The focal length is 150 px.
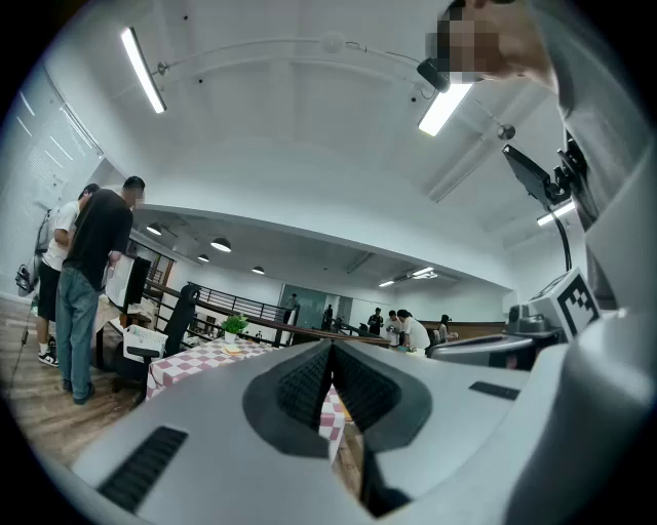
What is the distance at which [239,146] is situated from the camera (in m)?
2.175

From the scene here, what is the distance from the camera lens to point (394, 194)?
230.4cm

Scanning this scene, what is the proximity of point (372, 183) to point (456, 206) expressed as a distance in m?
1.783

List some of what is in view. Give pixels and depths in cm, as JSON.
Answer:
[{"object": "table", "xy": [196, 353], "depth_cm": 72.9}]

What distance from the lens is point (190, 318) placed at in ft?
3.128

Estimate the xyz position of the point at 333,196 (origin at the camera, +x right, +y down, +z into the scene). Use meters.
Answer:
(0.055, -0.971, 2.120)

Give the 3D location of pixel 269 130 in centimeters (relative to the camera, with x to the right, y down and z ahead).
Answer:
(-102.6, -228.9, 207.5)

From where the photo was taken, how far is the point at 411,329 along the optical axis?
257.9 cm

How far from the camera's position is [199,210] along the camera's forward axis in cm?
178.8

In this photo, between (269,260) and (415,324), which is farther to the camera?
(269,260)

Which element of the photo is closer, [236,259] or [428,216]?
[428,216]

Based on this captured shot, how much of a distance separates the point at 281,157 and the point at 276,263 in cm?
451.6

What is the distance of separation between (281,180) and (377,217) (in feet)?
4.940

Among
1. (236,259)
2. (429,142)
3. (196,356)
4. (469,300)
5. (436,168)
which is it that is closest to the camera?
(196,356)

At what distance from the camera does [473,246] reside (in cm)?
229.3

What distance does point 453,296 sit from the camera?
428.9 cm

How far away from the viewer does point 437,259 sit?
2074mm

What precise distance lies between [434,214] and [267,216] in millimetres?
2680
